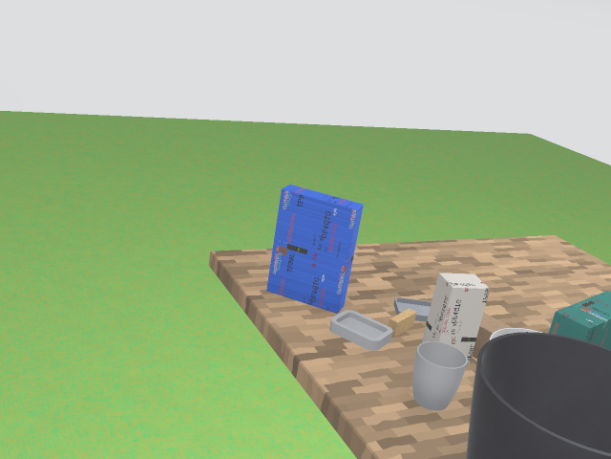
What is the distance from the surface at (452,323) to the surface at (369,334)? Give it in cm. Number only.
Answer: 12.2
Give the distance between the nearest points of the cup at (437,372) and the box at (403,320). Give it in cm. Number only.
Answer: 12.4
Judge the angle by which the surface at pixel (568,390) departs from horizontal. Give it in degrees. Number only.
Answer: 82
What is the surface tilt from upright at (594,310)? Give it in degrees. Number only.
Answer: 90
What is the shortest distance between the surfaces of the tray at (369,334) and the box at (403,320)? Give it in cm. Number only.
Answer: 0.5
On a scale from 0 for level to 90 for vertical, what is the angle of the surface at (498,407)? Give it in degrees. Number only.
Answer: 85
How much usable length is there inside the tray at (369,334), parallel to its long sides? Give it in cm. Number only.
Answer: 6.7
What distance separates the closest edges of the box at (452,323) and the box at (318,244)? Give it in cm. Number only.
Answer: 13.6
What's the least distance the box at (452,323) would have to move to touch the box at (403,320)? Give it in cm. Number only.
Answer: 4.0
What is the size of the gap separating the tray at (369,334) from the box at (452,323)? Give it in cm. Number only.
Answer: 4.3
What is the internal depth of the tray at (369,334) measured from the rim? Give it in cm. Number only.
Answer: 0.8
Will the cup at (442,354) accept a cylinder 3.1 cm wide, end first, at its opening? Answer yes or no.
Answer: yes
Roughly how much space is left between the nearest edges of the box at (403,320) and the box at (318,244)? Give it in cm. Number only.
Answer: 8.1
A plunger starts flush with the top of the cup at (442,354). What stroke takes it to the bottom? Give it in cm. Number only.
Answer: 5.9
